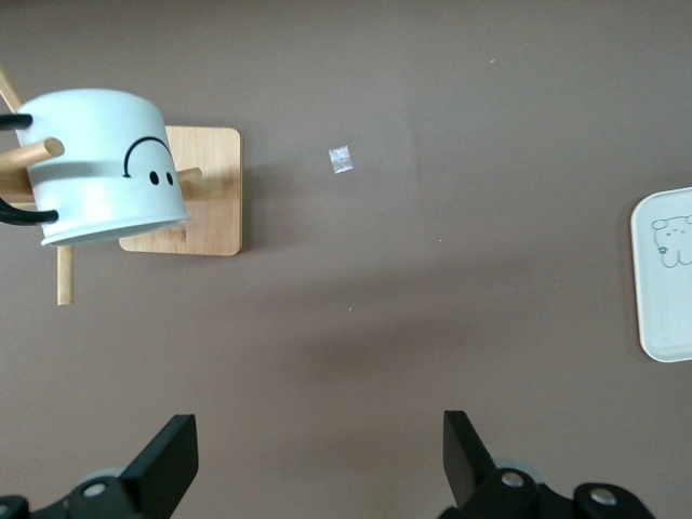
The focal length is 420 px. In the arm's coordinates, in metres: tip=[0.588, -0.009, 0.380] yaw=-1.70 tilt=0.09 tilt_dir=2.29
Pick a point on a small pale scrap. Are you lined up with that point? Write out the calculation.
Small pale scrap: pixel (340, 156)
Going straight down, the gripper lands at: (359, 265)
Error right in the picture ≈ -0.022 m
Error up in the picture ≈ 0.139 m
Picture right, in the arm's axes = (cos(yaw), sin(yaw)) = (cos(-1.70), sin(-1.70)) = (-0.129, -0.992)
Picture up, in the arm's axes = (-sin(yaw), cos(yaw)) = (0.992, -0.129)
Move = error right × picture right + error up × picture up = -0.022 × (-0.129, -0.992) + 0.139 × (0.992, -0.129) = (0.141, 0.004) m
New position = tip + move = (0.588, -0.009) + (0.141, 0.004) = (0.729, -0.005) m
Distance to move = √(0.141² + 0.004²) = 0.141 m
Lined up (within 0.02 m)? 0.141 ≥ 0.02, so no
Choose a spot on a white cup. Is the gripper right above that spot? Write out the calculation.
White cup: pixel (111, 188)
Going straight down, the gripper lands at: (359, 265)
Error right in the picture ≈ -0.141 m
Error up in the picture ≈ 0.096 m
Picture right, in the arm's axes = (cos(yaw), sin(yaw)) = (cos(-1.70), sin(-1.70)) = (-0.129, -0.992)
Picture up, in the arm's axes = (-sin(yaw), cos(yaw)) = (0.992, -0.129)
Move = error right × picture right + error up × picture up = -0.141 × (-0.129, -0.992) + 0.096 × (0.992, -0.129) = (0.113, 0.127) m
New position = tip + move = (0.588, -0.009) + (0.113, 0.127) = (0.701, 0.118) m
Distance to move = √(0.113² + 0.127²) = 0.170 m
Lined up (within 0.02 m)? 0.170 ≥ 0.02, so no
